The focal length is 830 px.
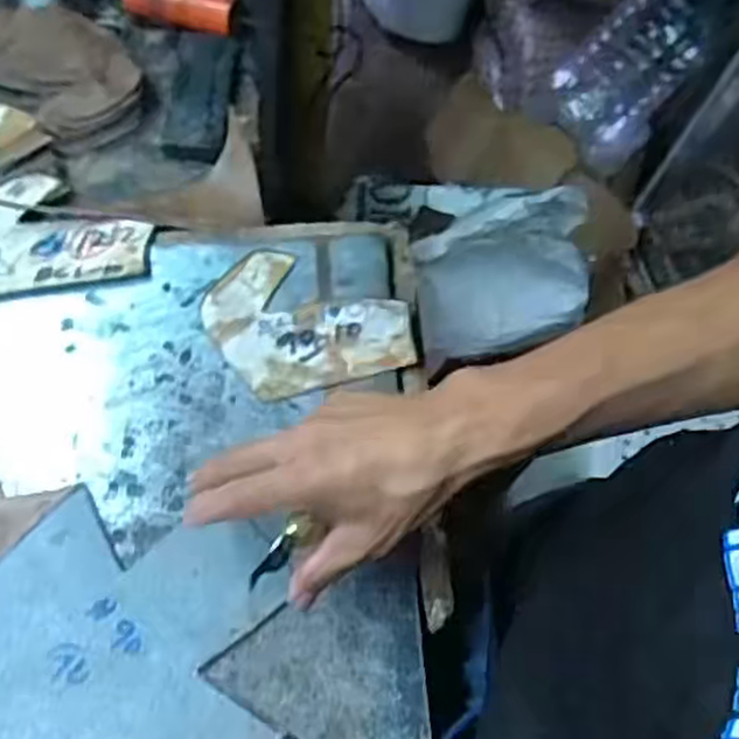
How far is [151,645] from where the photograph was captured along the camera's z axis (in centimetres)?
47.0

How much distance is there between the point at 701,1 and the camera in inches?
66.40

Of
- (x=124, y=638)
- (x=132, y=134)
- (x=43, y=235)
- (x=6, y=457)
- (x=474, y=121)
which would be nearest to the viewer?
(x=124, y=638)

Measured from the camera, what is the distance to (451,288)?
50.23 inches

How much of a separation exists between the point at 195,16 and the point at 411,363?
1.485ft

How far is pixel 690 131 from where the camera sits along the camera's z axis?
173.2 centimetres

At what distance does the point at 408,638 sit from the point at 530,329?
0.881 m

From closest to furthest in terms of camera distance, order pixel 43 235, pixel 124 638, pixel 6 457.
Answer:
pixel 124 638 → pixel 6 457 → pixel 43 235

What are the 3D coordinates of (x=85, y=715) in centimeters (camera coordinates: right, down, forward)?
(-16.1, 19.6, 44.4)

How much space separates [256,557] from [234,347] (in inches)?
6.26

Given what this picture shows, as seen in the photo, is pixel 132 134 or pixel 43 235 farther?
pixel 132 134

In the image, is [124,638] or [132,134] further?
[132,134]

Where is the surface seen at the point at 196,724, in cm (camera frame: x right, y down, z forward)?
(-9.8, 20.2, 44.7)

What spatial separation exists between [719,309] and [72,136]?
0.543m

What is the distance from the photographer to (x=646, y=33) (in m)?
1.706

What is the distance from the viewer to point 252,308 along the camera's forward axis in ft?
1.980

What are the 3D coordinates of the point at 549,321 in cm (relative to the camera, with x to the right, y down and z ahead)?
(27.6, -6.6, 132.3)

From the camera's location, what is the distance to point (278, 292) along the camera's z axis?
61.0 centimetres

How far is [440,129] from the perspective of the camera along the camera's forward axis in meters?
1.781

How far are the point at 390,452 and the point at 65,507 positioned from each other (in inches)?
9.22

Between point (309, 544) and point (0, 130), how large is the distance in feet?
1.497

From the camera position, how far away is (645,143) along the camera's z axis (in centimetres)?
175.0

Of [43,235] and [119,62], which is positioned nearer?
[43,235]
